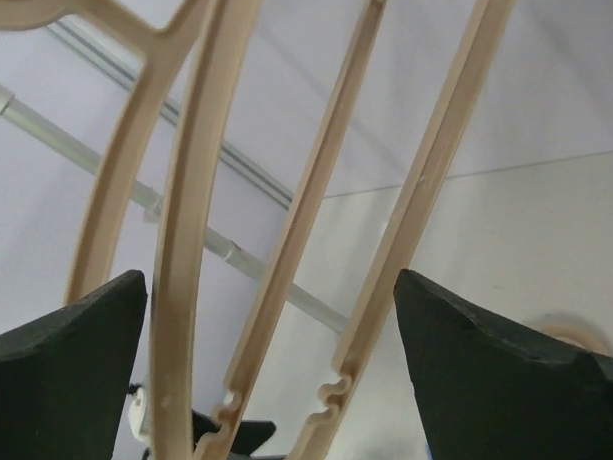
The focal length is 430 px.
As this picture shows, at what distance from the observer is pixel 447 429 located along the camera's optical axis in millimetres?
108

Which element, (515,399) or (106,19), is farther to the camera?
(106,19)

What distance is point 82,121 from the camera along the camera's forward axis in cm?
71.9

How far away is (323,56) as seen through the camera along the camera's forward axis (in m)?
0.55

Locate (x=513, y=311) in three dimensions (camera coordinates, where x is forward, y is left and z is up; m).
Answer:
(0.490, -0.227, -0.090)

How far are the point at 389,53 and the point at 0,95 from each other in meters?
0.40

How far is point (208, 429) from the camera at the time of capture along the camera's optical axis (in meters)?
0.43

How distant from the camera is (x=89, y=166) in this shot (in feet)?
1.33

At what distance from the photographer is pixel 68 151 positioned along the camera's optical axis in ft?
1.28

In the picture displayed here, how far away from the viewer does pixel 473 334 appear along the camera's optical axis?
0.309 feet

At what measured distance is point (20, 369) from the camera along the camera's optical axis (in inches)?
2.78

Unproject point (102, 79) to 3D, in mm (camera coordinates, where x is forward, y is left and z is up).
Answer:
(741, 364, 269)

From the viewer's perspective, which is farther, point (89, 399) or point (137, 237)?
point (137, 237)

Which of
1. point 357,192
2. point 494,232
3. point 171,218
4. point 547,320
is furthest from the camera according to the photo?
point 357,192

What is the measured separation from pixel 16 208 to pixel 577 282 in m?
0.77

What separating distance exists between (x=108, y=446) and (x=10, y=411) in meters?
0.05

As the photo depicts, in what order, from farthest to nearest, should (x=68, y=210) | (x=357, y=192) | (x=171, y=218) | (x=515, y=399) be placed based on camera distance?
(x=357, y=192)
(x=68, y=210)
(x=171, y=218)
(x=515, y=399)

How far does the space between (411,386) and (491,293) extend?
0.15 m

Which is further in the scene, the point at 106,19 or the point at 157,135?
the point at 157,135

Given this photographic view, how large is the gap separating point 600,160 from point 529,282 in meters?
0.17

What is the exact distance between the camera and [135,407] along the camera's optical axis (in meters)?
0.37

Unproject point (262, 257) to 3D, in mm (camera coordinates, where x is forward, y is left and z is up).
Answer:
(927, 97, -59)

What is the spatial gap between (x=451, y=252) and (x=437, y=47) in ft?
0.86
